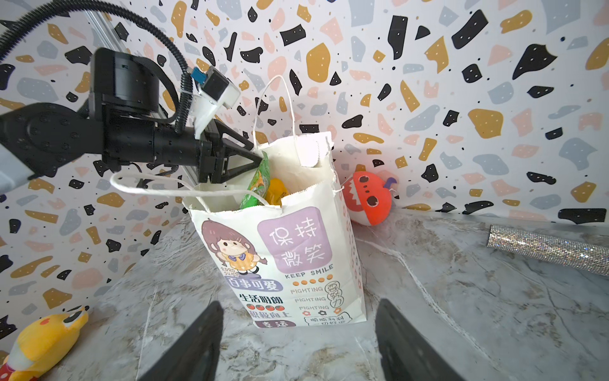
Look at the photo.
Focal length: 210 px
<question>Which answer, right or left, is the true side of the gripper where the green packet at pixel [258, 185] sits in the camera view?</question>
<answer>left</answer>
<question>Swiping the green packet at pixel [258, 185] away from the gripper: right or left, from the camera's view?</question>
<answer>left</answer>
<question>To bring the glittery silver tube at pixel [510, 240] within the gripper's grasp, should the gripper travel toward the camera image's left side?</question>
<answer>no</answer>
